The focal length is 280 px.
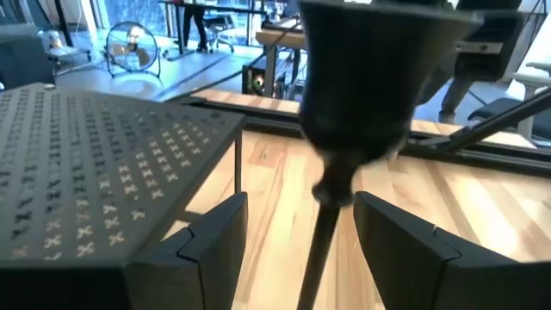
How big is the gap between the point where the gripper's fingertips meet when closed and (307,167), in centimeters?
34.3

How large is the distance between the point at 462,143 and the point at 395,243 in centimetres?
49.7

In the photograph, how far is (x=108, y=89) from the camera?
113.76 inches

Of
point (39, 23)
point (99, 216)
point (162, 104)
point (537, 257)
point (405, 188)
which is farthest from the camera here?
point (39, 23)

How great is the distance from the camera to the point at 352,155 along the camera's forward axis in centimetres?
8.4

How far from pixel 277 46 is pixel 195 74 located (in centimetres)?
211.9

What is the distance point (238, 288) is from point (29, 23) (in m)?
3.910

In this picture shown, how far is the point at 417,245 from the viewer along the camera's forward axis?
6.6 centimetres

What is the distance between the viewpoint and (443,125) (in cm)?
61.7

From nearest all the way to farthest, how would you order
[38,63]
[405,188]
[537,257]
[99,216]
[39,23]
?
[99,216] < [537,257] < [405,188] < [38,63] < [39,23]

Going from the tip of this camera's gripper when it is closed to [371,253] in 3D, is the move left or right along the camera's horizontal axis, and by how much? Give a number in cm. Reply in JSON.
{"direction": "right", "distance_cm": 2.1}

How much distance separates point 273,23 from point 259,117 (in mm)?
1512

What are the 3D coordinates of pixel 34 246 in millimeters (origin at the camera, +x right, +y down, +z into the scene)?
(-105, 38, 119)

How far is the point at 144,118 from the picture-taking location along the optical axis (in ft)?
0.770

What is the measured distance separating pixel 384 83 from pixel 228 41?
167.96 inches

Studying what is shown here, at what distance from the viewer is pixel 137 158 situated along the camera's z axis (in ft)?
0.599

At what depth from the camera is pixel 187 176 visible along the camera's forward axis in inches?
6.72

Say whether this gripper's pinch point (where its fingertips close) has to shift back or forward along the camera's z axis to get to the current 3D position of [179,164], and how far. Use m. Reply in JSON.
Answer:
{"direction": "forward", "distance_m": 0.071}

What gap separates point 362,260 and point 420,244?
10.10 inches

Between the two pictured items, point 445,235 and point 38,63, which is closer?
point 445,235

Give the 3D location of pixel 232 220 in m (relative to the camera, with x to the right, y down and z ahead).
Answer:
(-0.013, 0.018, 0.082)

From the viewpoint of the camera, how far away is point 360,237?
0.100 meters

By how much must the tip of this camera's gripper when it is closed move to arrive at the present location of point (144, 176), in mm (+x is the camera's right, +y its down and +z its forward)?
(-91, -8, 58)

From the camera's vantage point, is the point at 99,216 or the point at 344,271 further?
the point at 344,271

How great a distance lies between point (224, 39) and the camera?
12.946 feet

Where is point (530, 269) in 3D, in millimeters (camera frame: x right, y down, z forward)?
(37, 16, 40)

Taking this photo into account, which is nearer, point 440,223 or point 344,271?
point 344,271
